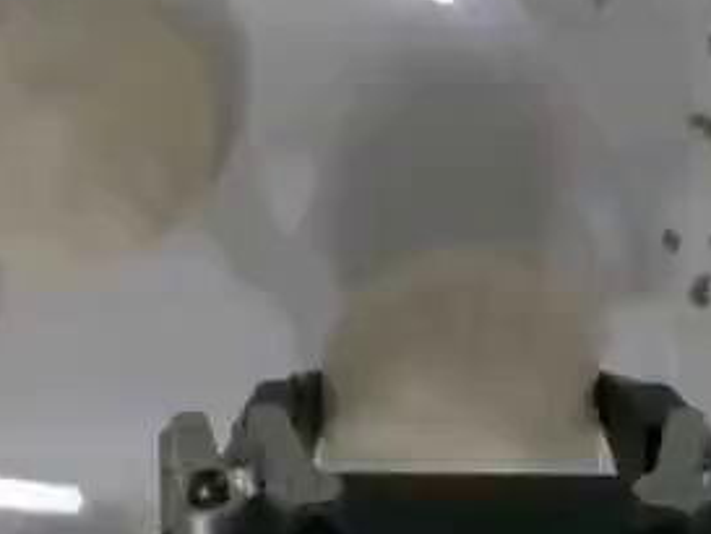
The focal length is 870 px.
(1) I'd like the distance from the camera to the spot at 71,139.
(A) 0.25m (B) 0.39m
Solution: (A) 0.25m
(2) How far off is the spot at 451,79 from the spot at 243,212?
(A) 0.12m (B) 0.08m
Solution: (B) 0.08m
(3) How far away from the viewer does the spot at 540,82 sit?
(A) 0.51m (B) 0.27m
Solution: (B) 0.27m
